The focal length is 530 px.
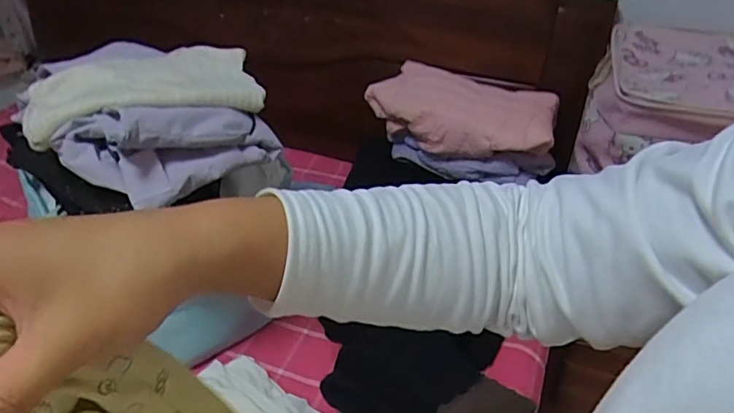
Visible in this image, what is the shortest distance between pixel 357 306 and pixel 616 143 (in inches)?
34.59

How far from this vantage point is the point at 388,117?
46.78 inches

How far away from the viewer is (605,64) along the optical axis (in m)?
1.117

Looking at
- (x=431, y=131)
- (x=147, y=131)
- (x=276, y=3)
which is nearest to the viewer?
(x=147, y=131)

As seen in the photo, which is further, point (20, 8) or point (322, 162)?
point (20, 8)

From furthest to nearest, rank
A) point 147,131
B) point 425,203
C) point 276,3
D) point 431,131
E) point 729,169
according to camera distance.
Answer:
1. point 276,3
2. point 431,131
3. point 147,131
4. point 425,203
5. point 729,169

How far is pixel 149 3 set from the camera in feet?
4.876

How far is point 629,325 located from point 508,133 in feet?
2.968

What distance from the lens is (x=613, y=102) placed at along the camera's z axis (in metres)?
0.947

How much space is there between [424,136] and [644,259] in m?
0.934

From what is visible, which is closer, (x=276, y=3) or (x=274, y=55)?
(x=276, y=3)

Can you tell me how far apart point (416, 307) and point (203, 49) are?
0.655m

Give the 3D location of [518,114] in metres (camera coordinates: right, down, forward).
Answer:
(0.338, -0.206, 1.185)

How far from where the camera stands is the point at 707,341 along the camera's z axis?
0.194 meters

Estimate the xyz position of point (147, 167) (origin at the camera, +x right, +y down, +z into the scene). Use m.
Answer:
(-0.275, -0.049, 0.664)

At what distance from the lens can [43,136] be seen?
2.192 feet

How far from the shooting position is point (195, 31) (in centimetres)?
154.2

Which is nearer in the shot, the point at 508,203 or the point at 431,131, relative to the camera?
the point at 508,203

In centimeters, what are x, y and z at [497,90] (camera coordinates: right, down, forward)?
(30.4, -26.9, 123.3)

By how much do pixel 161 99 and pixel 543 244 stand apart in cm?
55.2

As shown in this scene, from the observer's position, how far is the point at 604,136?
1.003 m

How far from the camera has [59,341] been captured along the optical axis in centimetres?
20.1

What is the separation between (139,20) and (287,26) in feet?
1.479
